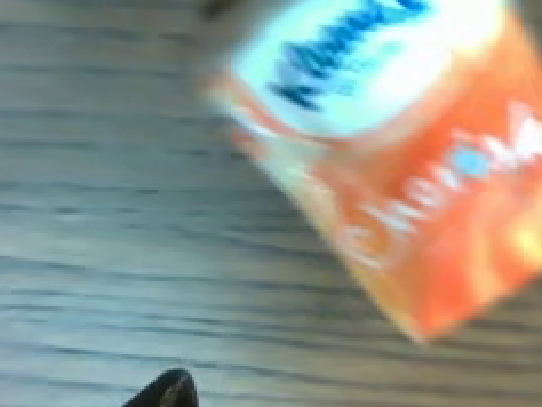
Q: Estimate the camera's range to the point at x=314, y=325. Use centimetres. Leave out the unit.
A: 17.7
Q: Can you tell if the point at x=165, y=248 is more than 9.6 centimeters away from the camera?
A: Yes.
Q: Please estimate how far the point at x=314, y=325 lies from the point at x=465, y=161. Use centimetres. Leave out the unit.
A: 7.1
